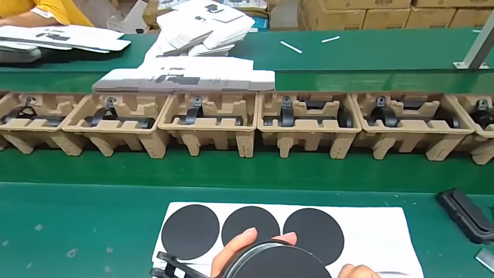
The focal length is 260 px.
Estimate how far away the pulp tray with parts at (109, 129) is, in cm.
68.5
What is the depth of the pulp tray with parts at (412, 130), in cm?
64.1
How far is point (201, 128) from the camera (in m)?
0.624
